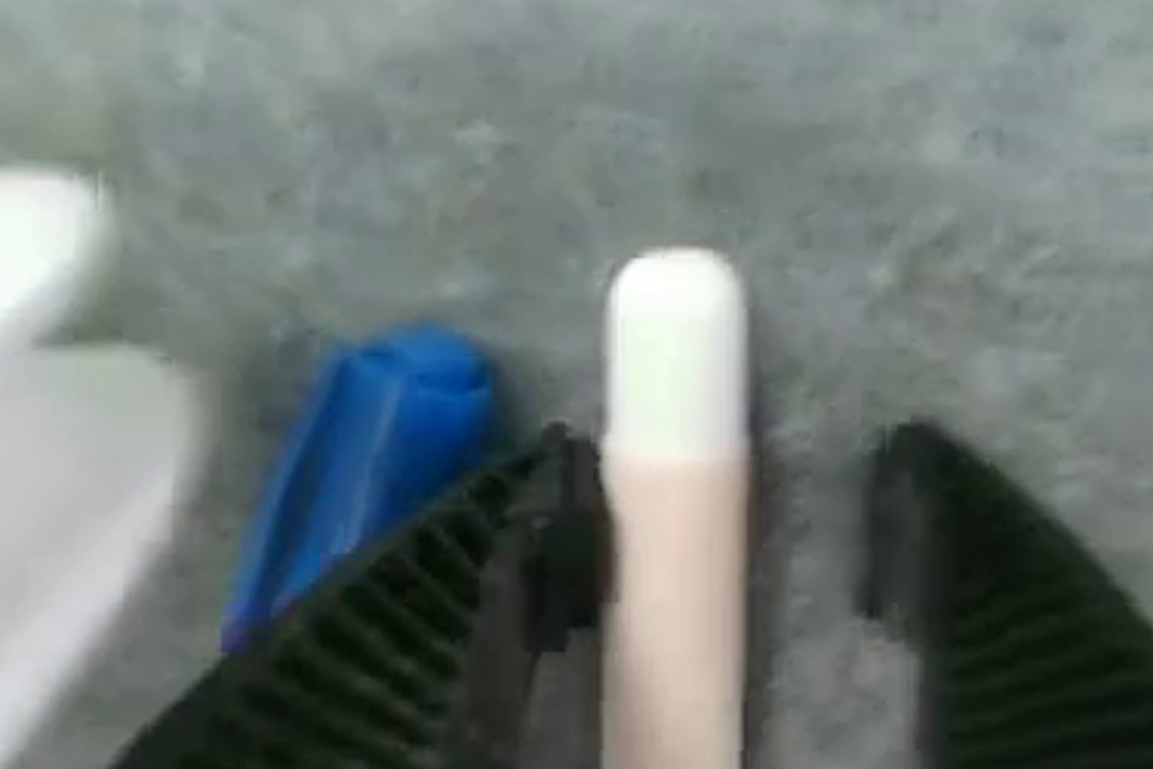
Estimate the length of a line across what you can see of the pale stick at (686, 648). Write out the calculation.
Physical size ~ 1.2 cm
Opposite edges: (603, 646), (744, 651)
Apparent size = sqrt((744 - 603)**2 + (651 - 646)**2) = 141 px
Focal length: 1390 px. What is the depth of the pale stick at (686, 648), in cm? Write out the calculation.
Distance from the camera = focal length * physical size / apparent size = 1390 * 1.2 / 141 = 11.8 cm
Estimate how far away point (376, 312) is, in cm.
11.7
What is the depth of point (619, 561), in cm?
11.3
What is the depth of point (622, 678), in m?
0.114
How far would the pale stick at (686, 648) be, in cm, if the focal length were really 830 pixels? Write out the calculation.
Distance from the camera = focal length * physical size / apparent size = 830 * 1.2 / 141 = 7.1 cm
